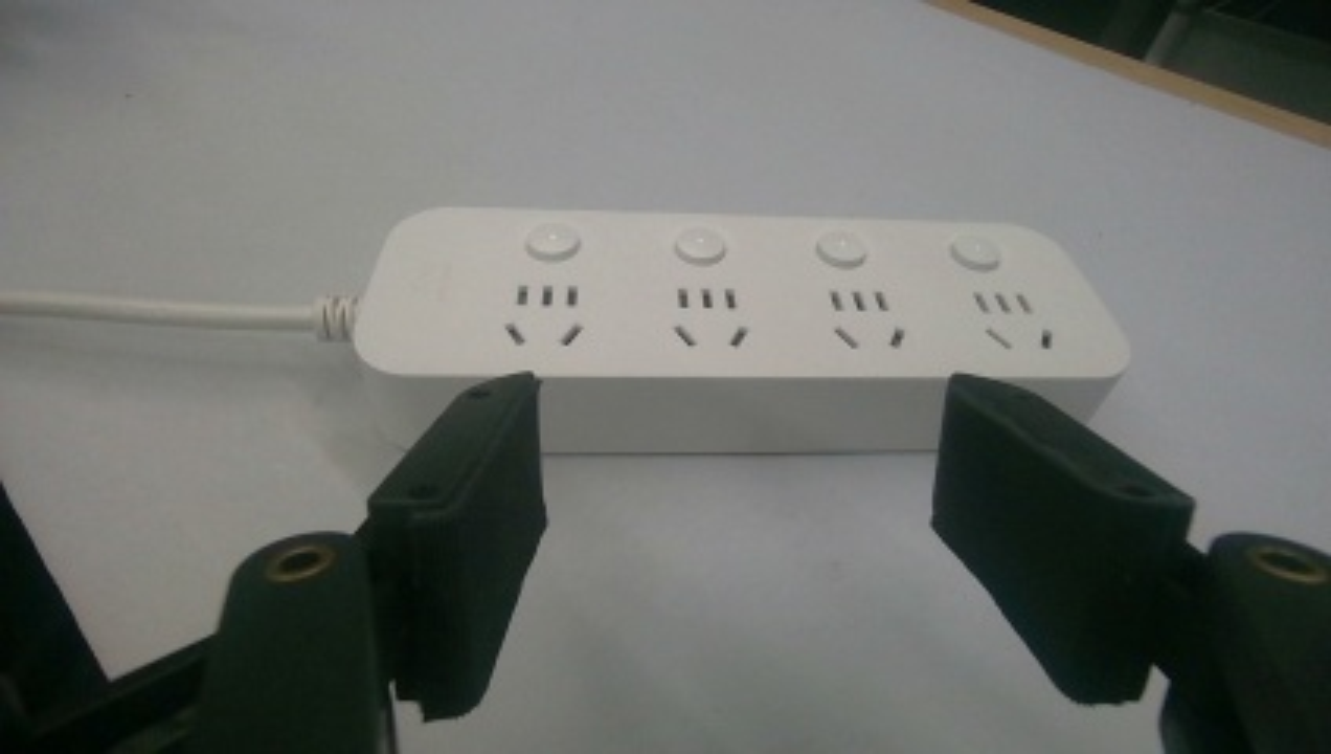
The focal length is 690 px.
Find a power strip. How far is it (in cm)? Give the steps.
Position in the image: (723, 334)
Opposite edges: (356, 325), (1125, 346)
Apparent size = sqrt((1125 - 356)**2 + (346 - 325)**2) = 769 px
Actual size ~ 19.9 cm
Depth = focal length * actual size / apparent size = 690 * 19.9 / 769 = 17.9 cm
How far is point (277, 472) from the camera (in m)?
0.171
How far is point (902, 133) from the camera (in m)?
0.319
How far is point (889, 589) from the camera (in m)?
0.163
